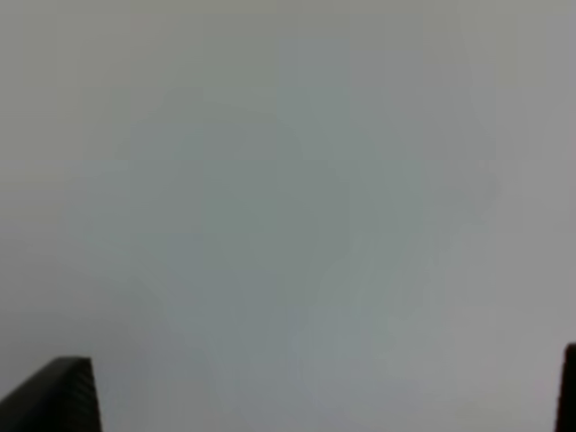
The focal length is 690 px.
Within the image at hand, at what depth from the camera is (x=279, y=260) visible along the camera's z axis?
1.307ft

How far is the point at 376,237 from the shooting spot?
408 millimetres

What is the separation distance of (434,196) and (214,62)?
0.171 m

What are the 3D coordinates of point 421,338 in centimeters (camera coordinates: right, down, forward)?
(7.3, 6.7, 38.0)

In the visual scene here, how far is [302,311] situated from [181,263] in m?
0.075

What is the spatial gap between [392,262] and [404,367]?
61mm

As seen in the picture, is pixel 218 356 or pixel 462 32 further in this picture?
pixel 462 32

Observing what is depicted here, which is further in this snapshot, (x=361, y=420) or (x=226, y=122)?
(x=226, y=122)

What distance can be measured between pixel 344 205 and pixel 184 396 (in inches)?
5.70

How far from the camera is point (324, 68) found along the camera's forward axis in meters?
0.466

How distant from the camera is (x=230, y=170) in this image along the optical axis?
42.6cm

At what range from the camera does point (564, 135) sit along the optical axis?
44.7cm

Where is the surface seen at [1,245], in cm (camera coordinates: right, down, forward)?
(-16.3, 1.7, 39.7)

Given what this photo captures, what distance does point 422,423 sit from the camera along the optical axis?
0.359m

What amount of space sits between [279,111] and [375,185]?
0.080 meters

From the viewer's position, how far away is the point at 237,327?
0.379 metres

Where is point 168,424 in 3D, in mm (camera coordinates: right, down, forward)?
(-61, 106, 353)

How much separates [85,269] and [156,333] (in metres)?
0.057

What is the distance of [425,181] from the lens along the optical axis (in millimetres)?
427

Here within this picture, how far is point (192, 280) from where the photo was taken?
0.391m

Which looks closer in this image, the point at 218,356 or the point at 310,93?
the point at 218,356
